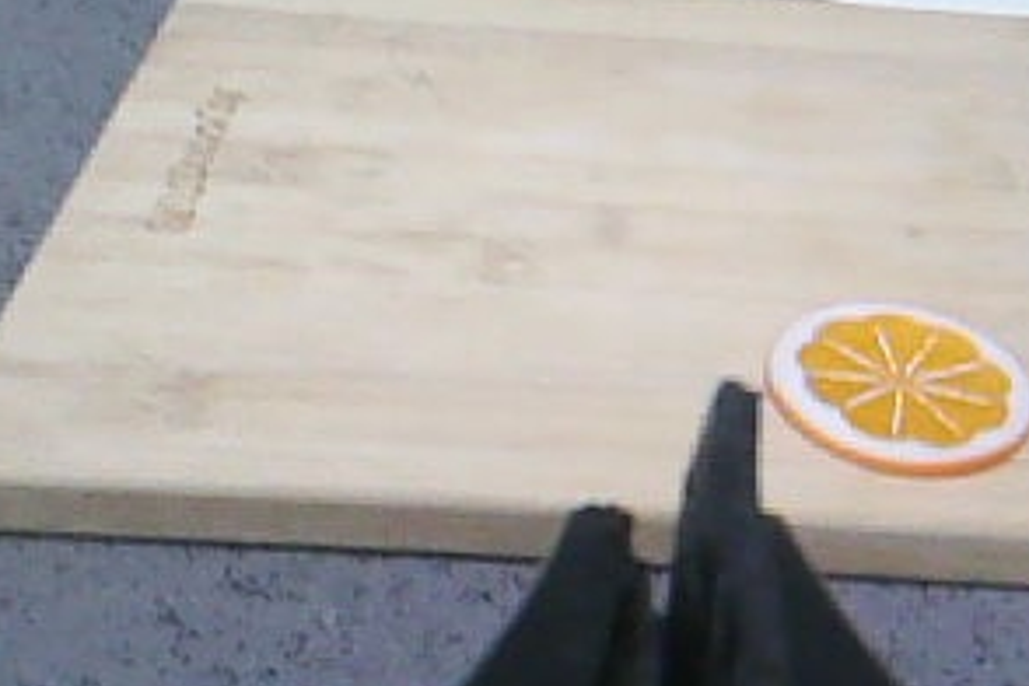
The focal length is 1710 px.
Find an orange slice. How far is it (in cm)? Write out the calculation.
Location: (894, 390)
Edges: (776, 348), (1028, 432)
Size in the image = √((1028 − 776)² + (432 − 348)²) = 266 px
Real size ≈ 5.7 cm
Depth = focal length × real size ÷ size in the image = 1710 × 5.7 ÷ 266 = 36.6 cm
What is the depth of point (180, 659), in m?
0.316
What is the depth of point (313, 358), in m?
0.367
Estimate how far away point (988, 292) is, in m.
0.409
